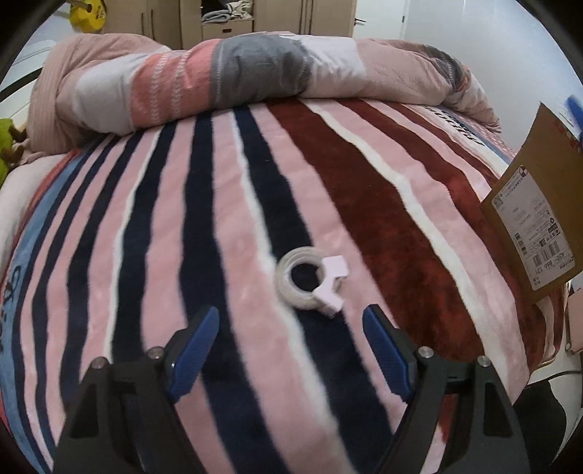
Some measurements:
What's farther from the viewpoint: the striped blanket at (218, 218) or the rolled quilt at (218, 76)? the rolled quilt
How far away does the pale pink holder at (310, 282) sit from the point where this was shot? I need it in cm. approximately 15.6 cm
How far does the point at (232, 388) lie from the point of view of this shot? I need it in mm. approximately 112 mm
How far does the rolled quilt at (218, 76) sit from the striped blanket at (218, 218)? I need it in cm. approximately 30.4 cm
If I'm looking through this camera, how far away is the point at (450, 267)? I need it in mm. approximately 165 mm
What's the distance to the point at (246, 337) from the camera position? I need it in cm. approximately 13.1 cm
